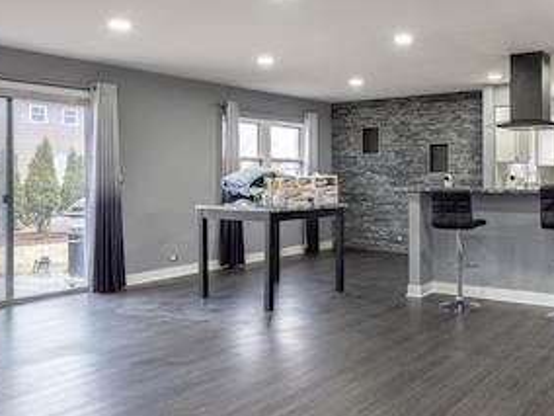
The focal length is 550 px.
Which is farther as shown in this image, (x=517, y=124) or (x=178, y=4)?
(x=517, y=124)

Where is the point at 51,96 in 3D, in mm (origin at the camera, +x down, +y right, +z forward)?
(-1194, -2281, 6587)

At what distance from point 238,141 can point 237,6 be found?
402 cm

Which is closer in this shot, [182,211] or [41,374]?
[41,374]

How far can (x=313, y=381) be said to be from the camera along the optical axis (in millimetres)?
3502

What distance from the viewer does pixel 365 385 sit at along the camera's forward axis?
11.0 ft

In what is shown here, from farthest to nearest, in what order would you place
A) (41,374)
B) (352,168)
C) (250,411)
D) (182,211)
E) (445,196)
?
(352,168) > (182,211) > (445,196) > (41,374) > (250,411)

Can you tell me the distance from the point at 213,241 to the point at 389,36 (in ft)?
13.7

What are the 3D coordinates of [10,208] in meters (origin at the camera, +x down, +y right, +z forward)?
(-0.01, -2.56, 6.38)

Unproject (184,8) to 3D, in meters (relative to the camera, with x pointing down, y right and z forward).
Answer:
(-1.54, -0.67, 4.53)

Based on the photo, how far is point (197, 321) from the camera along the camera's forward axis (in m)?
5.26

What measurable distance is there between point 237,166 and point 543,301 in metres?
4.70

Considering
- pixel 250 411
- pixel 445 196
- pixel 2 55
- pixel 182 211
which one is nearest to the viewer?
pixel 250 411

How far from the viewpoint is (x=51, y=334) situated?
16.7ft

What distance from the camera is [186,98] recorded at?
7822mm

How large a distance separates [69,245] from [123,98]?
180cm

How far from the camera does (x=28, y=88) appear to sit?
21.0 feet

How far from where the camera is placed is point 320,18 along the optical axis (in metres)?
4.56

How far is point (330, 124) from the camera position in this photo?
32.7 ft

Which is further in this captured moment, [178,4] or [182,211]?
[182,211]

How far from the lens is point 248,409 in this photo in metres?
3.18

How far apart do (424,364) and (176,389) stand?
1561 mm

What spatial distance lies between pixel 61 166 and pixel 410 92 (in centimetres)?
491
